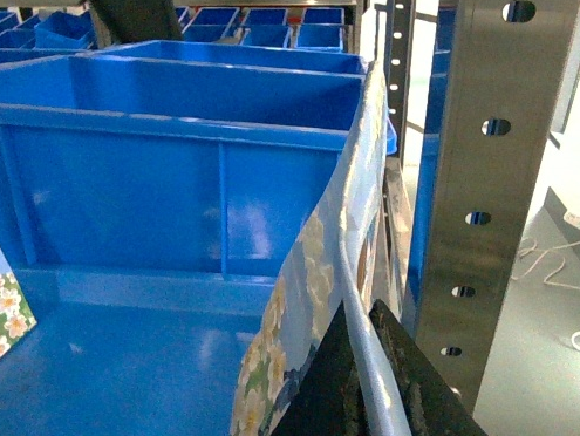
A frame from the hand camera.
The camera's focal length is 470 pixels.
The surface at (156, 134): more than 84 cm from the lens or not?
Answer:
No.
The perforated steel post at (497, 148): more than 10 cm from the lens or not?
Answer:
Yes.
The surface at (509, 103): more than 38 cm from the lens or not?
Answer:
No.
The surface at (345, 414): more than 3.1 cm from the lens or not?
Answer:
Yes.
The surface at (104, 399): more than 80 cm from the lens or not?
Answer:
No.
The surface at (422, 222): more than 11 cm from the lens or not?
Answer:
Yes.
